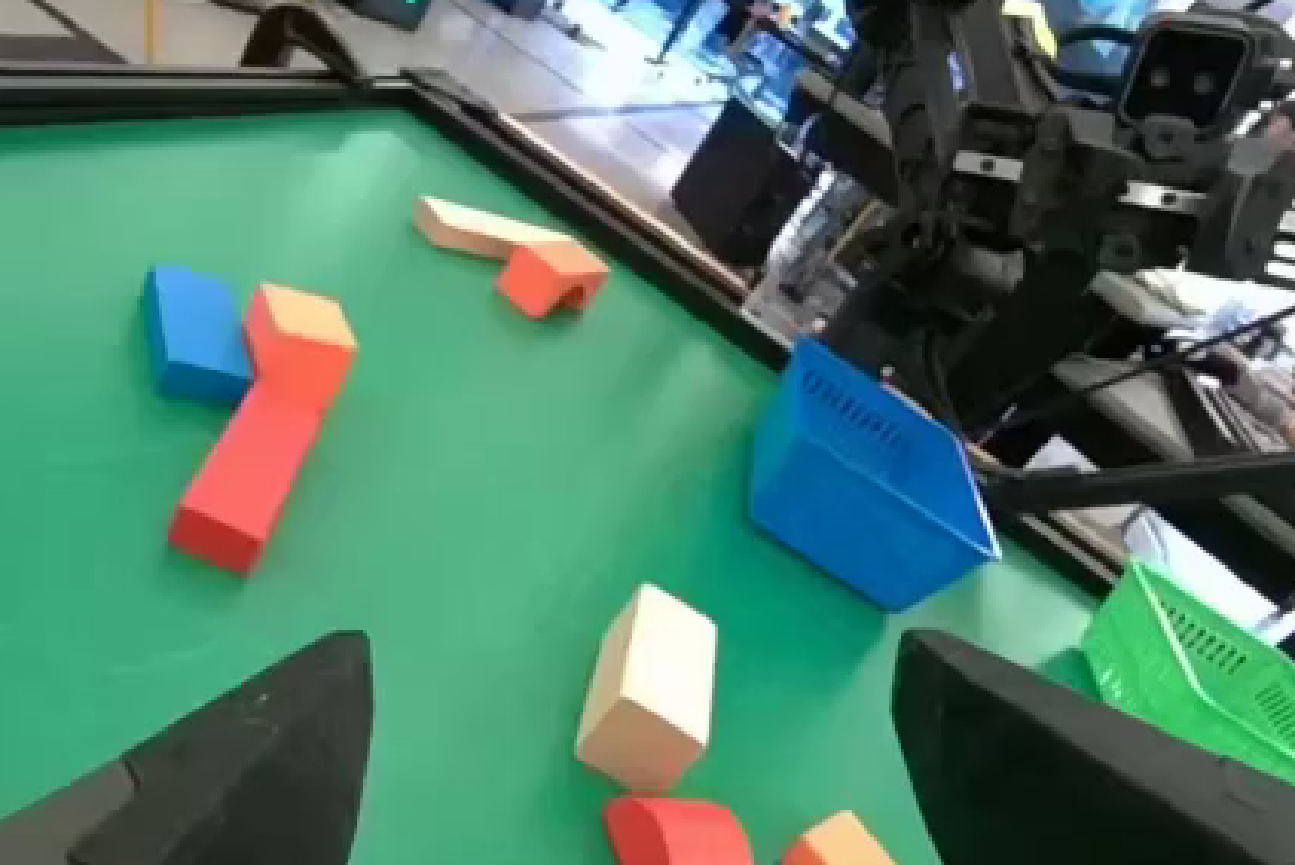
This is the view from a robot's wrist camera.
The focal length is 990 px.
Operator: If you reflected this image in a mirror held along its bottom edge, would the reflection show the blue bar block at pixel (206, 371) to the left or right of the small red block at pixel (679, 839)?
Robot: left
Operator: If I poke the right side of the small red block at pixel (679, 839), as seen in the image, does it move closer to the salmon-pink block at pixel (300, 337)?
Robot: yes
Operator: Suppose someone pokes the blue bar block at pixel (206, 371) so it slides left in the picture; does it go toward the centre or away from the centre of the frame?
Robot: away from the centre
